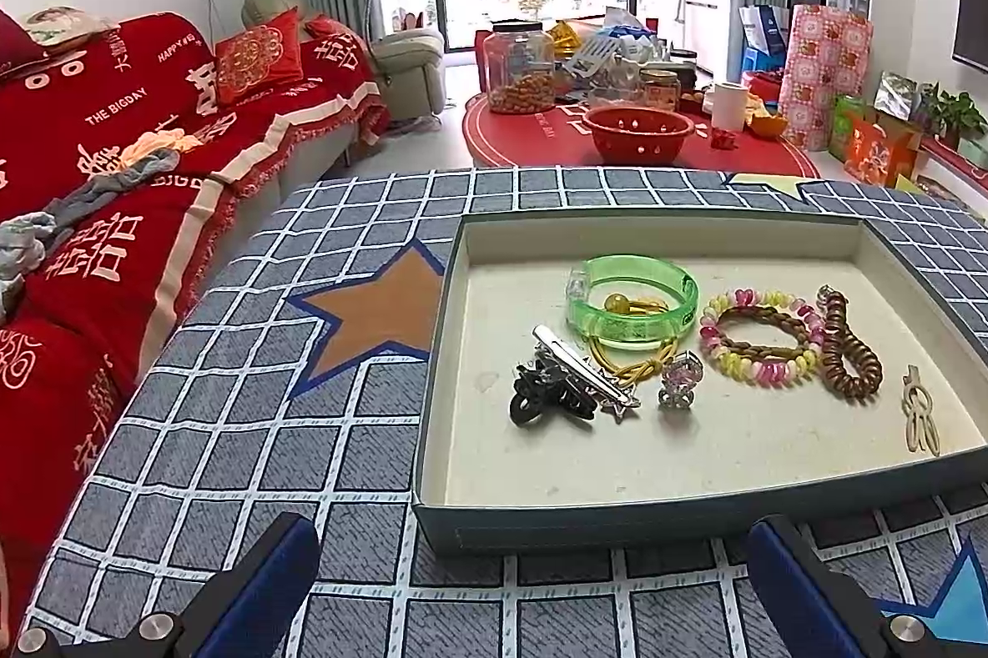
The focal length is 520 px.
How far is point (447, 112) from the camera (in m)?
2.662
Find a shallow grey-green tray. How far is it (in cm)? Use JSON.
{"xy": [693, 527], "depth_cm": 17.0}
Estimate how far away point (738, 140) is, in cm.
90.4
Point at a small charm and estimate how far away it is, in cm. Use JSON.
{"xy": [681, 378], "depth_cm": 20.9}
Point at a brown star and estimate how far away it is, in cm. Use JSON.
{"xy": [376, 317], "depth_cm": 29.4}
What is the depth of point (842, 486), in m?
0.158
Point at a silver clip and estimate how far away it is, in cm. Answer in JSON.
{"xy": [579, 371], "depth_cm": 23.5}
